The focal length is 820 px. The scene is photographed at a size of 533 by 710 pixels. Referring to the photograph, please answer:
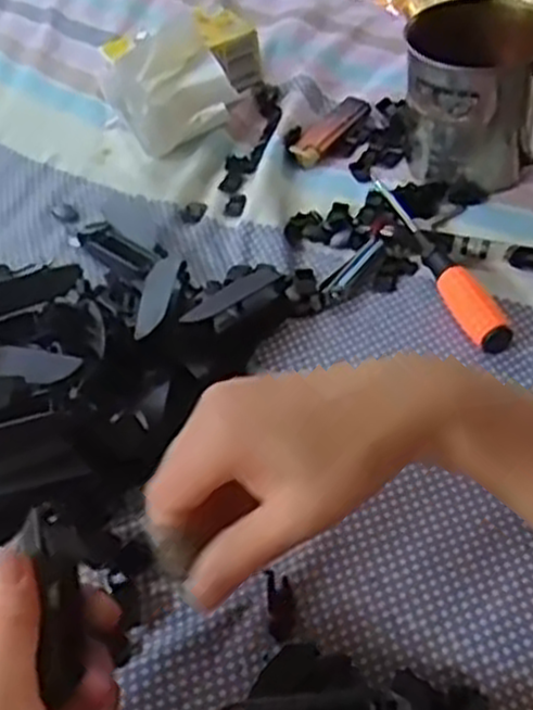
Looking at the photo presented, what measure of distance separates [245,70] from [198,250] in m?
0.20

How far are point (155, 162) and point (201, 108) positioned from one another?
51 mm

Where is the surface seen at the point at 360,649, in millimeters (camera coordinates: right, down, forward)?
(41, 128, 346)

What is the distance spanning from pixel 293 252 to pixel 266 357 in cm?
9.2

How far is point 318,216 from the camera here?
556 millimetres

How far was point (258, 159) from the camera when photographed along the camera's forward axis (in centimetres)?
60.1

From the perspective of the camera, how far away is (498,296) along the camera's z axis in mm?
485

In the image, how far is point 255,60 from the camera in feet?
2.20

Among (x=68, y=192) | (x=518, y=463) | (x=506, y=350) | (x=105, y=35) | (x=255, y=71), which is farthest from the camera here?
(x=105, y=35)

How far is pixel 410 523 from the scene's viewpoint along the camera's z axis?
386 mm

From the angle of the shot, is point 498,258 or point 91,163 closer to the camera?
point 498,258

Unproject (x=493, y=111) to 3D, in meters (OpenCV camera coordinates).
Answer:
(0.144, -0.153, 0.533)

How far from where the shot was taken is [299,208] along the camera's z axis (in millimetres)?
565

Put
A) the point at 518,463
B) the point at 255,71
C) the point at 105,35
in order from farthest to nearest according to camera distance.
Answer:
the point at 105,35
the point at 255,71
the point at 518,463

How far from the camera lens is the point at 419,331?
47.8 cm

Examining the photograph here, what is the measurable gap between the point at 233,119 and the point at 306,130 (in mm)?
57

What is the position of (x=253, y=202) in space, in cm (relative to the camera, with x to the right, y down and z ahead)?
(-0.8, -10.1, 56.6)

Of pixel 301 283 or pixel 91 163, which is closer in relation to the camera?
pixel 301 283

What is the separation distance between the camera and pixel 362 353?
471 millimetres

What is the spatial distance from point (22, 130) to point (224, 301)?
0.969ft

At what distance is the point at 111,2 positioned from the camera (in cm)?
80.9

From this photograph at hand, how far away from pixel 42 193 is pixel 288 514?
1.301 feet
